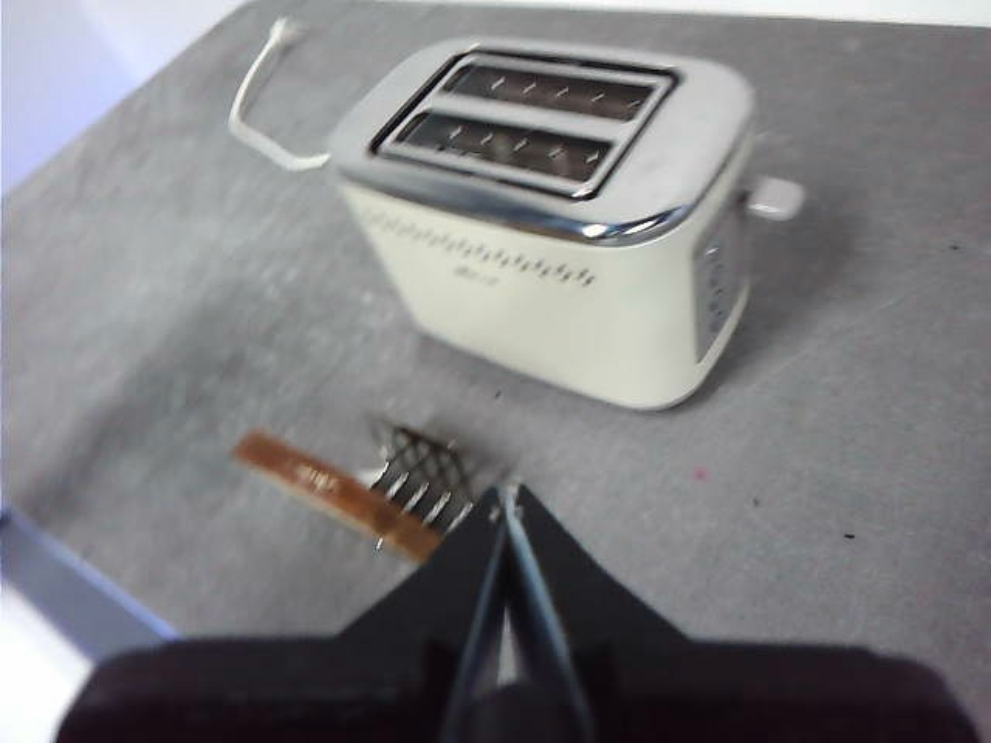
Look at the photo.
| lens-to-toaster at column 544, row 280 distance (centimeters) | 39.5 |
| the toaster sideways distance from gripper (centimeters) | right: 2.0 |
